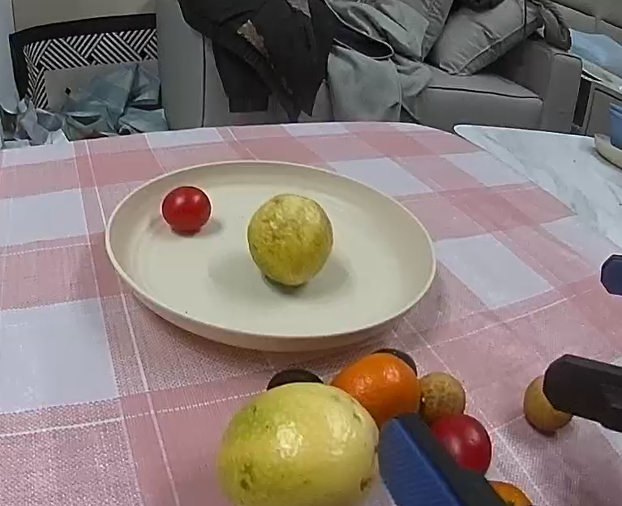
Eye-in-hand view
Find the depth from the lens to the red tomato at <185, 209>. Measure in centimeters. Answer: 35.1 cm
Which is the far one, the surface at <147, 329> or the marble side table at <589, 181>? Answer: the marble side table at <589, 181>
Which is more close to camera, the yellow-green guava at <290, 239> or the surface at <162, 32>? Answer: the yellow-green guava at <290, 239>
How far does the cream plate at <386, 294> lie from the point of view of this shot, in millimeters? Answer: 322 mm
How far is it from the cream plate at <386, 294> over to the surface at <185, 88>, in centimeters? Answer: 136.4 cm
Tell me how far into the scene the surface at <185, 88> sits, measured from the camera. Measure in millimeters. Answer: 1494 mm
